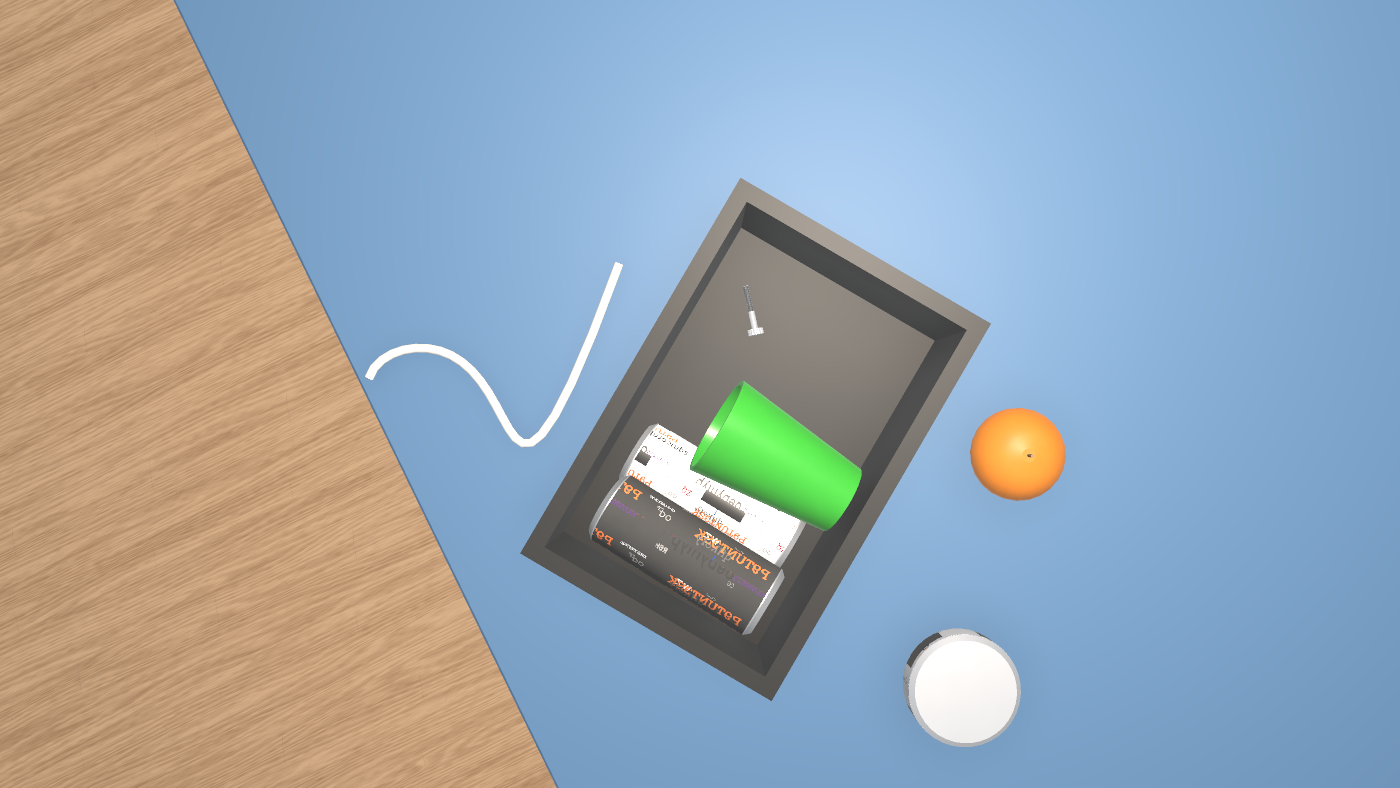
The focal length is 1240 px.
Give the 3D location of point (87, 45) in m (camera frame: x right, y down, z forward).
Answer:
(-0.874, -0.497, 1.762)

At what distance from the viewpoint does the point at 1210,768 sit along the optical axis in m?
0.964

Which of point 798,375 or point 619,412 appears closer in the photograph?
point 619,412

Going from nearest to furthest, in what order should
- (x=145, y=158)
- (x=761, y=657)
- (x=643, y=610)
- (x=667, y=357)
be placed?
(x=643, y=610), (x=761, y=657), (x=667, y=357), (x=145, y=158)

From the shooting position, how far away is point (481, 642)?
1.745 m

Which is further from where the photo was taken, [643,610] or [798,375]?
[798,375]

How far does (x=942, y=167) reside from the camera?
3.194 feet

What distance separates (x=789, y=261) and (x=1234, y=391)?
364mm

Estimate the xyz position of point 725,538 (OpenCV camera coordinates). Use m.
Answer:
(0.018, 0.100, 0.856)

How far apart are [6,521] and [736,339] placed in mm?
1296

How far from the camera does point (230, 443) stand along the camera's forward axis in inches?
68.93

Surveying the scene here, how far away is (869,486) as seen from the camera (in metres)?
0.875

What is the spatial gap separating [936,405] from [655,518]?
20.8 cm

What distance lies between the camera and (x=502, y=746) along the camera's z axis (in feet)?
5.715

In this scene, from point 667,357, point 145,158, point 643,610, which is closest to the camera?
point 643,610

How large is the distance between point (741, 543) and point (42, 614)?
130.7 centimetres

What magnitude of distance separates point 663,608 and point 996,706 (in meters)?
0.267

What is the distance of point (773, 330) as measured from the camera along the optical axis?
3.176 feet

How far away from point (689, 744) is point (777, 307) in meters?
0.348

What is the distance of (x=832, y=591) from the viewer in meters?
0.847

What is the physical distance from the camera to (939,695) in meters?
0.930

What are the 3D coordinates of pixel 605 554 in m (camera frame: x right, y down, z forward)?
(-0.074, 0.125, 0.965)

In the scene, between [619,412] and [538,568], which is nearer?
[619,412]
